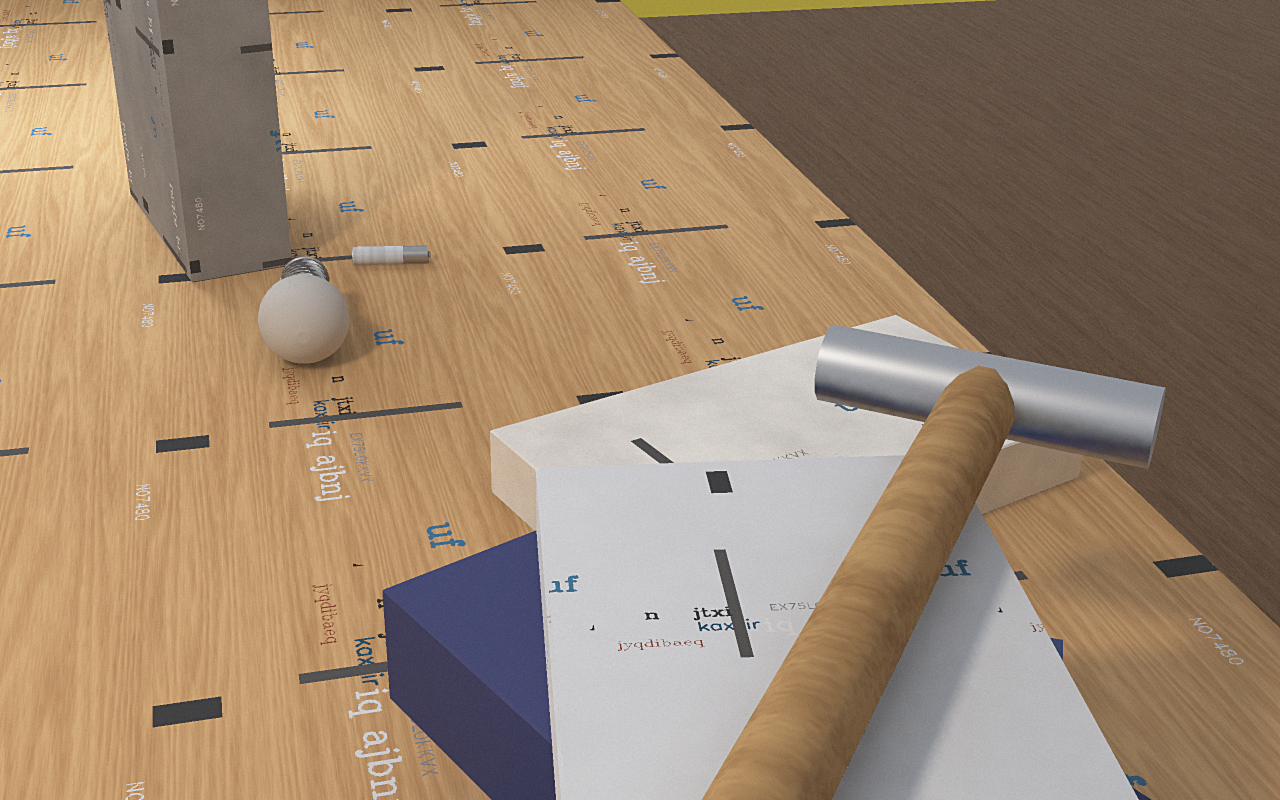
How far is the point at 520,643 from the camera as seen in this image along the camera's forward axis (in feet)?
1.50

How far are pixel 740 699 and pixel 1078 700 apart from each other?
0.282ft

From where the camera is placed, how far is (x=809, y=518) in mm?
475

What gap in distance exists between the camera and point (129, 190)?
1031 mm

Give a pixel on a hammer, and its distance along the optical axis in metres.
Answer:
(912, 532), 0.423 metres

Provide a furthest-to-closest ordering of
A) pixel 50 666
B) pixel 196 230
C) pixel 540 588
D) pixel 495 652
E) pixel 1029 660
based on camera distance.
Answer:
pixel 196 230, pixel 50 666, pixel 540 588, pixel 495 652, pixel 1029 660

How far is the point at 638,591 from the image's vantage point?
1.442ft

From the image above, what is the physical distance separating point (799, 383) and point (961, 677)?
33.0 centimetres

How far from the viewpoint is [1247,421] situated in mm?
2749

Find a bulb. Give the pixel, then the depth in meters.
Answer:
[303,313], 0.782 meters

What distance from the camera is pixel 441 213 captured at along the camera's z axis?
100.4 centimetres

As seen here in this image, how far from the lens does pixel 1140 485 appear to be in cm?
254.7

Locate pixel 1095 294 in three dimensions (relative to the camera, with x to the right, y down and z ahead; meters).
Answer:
(0.936, -0.217, 3.232)

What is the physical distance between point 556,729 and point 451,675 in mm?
79

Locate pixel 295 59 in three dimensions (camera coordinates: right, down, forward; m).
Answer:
(-0.288, -0.285, 1.315)

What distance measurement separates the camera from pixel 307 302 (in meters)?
0.78

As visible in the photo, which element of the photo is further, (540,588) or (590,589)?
(540,588)

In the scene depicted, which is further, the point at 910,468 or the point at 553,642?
the point at 910,468

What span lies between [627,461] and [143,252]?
16.43 inches
